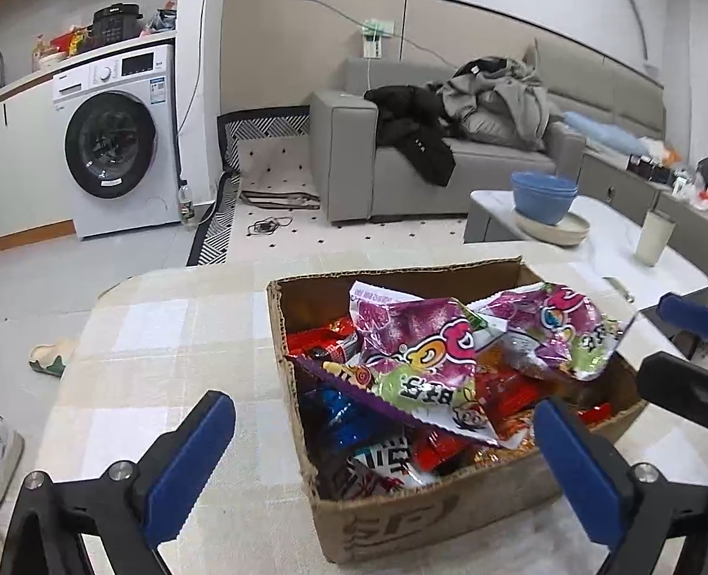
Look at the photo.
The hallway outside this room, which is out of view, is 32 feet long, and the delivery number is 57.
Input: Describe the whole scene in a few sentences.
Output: A cardboard box of brightly wrapped snacks stands on a table covered with a pale checked cloth, with black and blue gripper fingers on both sides. Behind it are a grey sofa piled with clothes and a white washing machine under a counter. To the right, a low white-topped table holds blue bowls, a plate and a light-colored cup.
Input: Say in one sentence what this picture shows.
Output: An open cardboard box full of colorful snack packets sits on a checked cloth in a living space, with gripper fingers at the edges of the view.
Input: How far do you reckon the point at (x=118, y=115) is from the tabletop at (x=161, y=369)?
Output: roughly 1.96 m
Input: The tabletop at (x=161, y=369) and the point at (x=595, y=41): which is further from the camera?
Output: the point at (x=595, y=41)
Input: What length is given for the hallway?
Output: The hallway is given as 32 feet long.
